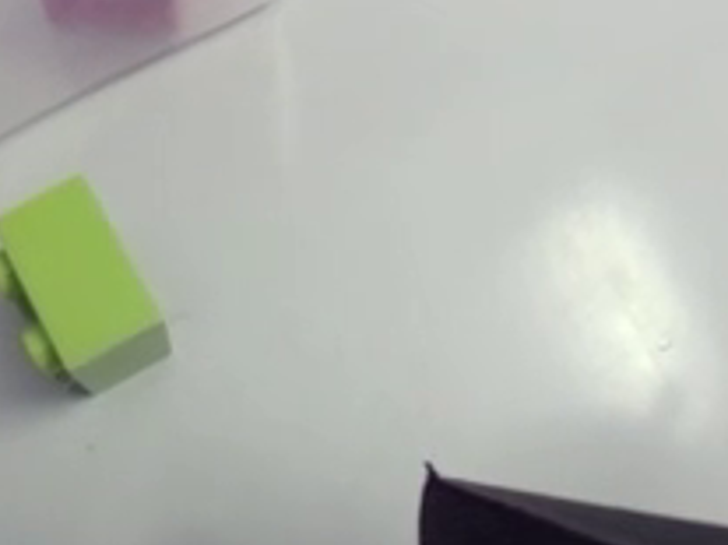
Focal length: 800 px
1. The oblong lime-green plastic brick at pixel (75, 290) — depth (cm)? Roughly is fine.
13 cm
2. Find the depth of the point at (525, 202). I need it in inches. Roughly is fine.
7 in
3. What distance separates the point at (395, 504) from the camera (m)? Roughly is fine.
0.16 m
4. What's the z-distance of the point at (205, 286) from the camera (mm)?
165 mm
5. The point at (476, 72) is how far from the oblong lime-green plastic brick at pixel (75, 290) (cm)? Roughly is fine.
11 cm
